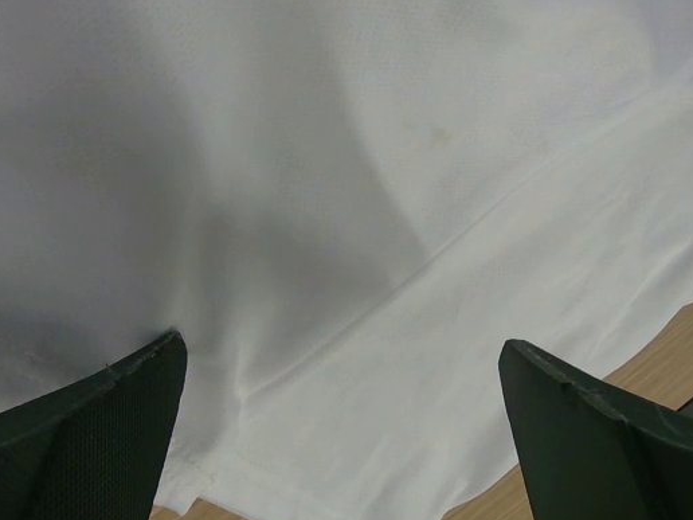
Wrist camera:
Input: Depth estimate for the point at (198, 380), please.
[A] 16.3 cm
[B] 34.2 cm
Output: [A] 16.3 cm
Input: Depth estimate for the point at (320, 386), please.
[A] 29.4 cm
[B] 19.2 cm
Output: [B] 19.2 cm
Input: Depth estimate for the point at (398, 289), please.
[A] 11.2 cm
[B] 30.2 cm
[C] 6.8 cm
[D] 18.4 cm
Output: [D] 18.4 cm
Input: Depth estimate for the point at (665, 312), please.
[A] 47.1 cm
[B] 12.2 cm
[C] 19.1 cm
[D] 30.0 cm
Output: [D] 30.0 cm
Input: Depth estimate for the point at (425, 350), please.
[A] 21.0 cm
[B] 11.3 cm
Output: [A] 21.0 cm
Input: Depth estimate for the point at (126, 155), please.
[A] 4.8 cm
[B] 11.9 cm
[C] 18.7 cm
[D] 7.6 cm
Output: [B] 11.9 cm
